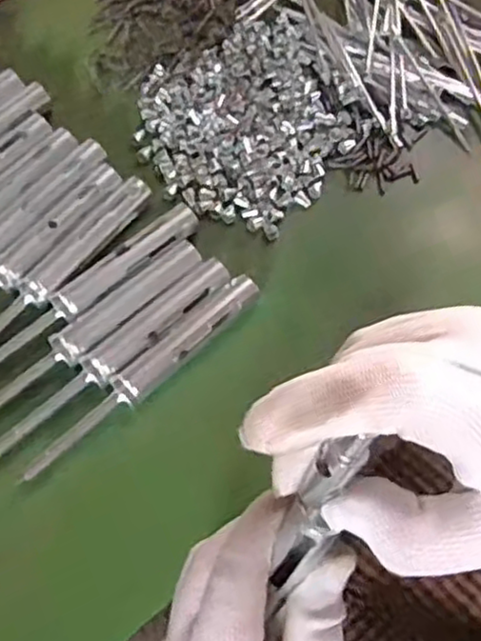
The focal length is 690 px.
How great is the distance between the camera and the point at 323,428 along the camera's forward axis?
0.181 meters

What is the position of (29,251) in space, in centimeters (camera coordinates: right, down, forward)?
(-11.1, -3.7, 37.5)

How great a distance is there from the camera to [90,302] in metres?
0.363

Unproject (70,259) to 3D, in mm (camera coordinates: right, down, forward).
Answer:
(-89, -33, 373)

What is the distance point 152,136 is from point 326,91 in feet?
0.352

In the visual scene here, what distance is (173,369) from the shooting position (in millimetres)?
350

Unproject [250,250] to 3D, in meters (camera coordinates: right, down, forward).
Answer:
(0.006, -0.039, 0.384)

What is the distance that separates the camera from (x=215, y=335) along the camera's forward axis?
0.356m

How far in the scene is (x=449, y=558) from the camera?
0.676 feet

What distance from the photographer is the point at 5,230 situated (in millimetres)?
380

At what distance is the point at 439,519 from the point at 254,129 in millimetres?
268

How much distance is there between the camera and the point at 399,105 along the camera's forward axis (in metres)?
0.403

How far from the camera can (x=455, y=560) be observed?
0.206 meters

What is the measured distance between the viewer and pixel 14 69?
1.405ft

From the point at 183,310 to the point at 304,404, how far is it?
0.616 ft
